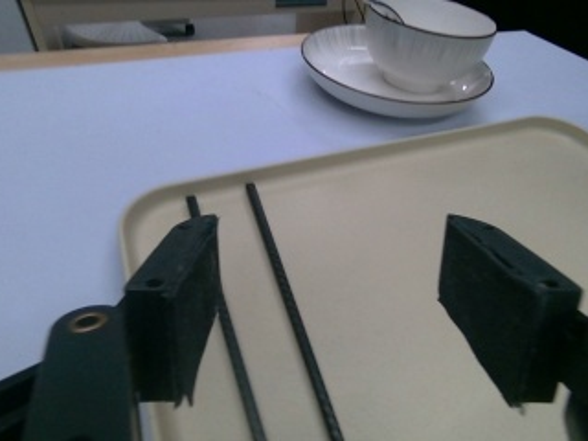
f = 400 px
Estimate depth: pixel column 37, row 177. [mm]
258 mm

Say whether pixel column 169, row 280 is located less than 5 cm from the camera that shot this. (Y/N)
N

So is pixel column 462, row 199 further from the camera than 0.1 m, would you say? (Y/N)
Y

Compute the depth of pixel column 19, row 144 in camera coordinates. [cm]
28.3 cm

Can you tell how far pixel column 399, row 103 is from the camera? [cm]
31.3 cm

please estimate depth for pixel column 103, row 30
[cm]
170.9 cm

